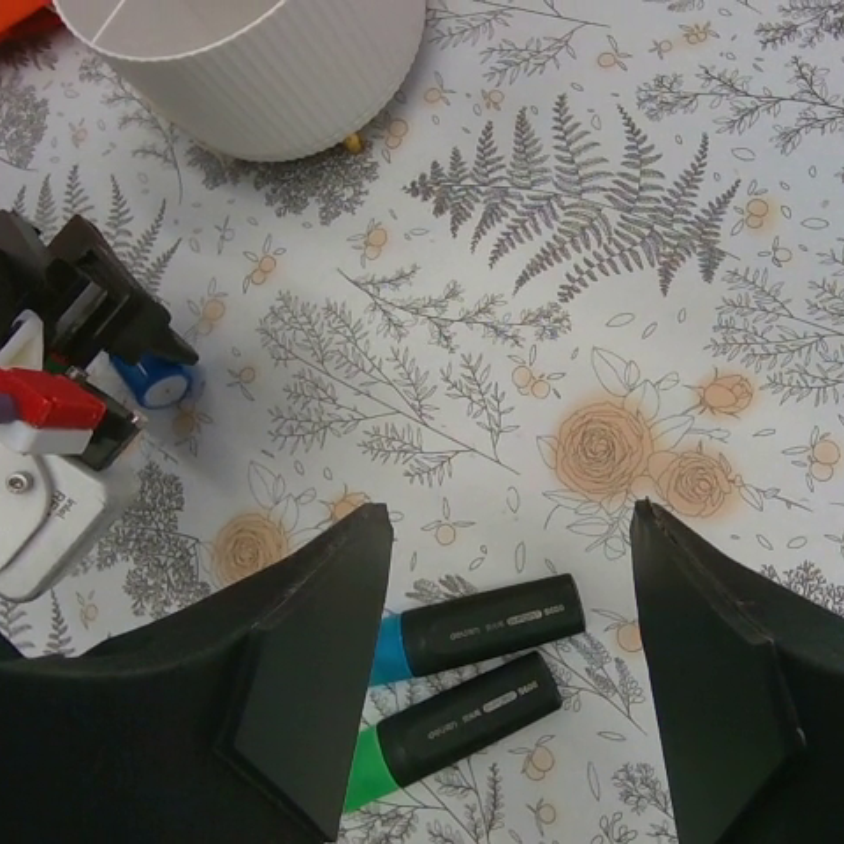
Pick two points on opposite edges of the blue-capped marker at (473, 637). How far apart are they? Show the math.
Real size ≈ 2.6 cm
Edge pixels: (464, 598), (479, 661)
Size in the image = √((479 - 464)² + (661 - 598)²) = 65 px
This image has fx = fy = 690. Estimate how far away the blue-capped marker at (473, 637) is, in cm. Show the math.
Depth = focal length · real size / size in the image = 690 · 2.6 / 65 = 27.6 cm
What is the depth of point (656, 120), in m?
0.316
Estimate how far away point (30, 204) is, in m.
0.400
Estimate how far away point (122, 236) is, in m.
0.378
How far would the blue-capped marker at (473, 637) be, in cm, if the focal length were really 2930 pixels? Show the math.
Depth = focal length · real size / size in the image = 2930 · 2.6 / 65 = 117.2 cm
